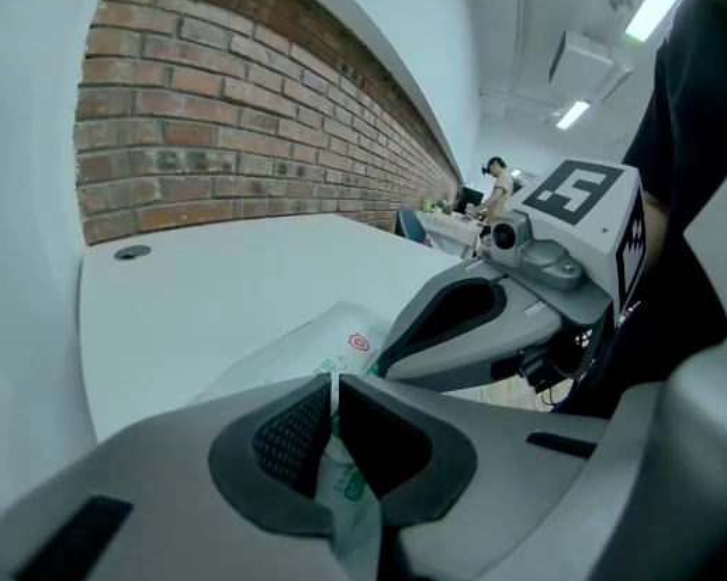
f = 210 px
Q1. How far does the point at column 504, row 253 lie from the point of view of this shot?
(a) 10.6in
(b) 5.2in
A1. (b) 5.2in

Q2. So how far is the point at column 227, row 170 from the point at column 231, row 154?
(a) 4.3in
(b) 1.7in
(c) 2.7in
A2. (b) 1.7in

Q3. How far from the camera would you say the point at column 342, row 279 is?
(a) 7.9in
(b) 14.1in
A3. (b) 14.1in

Q4. How far does the point at column 227, row 170 lie from the point of view of this shot?
(a) 9.6in
(b) 16.1in
A4. (b) 16.1in

Q5. distance camera the point at column 443, row 246
(a) 154.5in
(b) 81.2in
A5. (b) 81.2in

